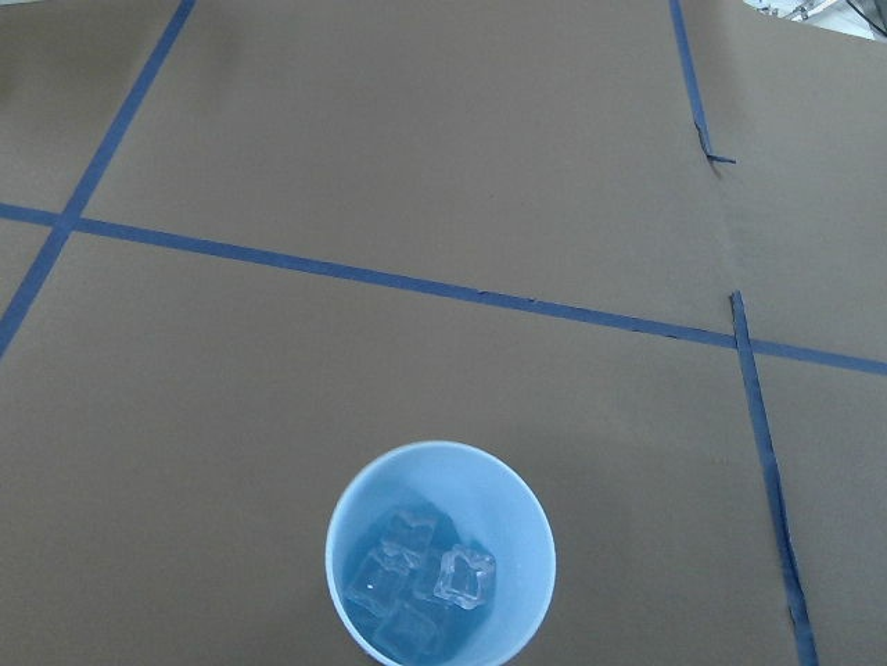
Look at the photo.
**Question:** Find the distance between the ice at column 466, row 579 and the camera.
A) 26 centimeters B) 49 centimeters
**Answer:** A

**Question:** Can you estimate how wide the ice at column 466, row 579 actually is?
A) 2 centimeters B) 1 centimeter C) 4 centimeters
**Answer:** A

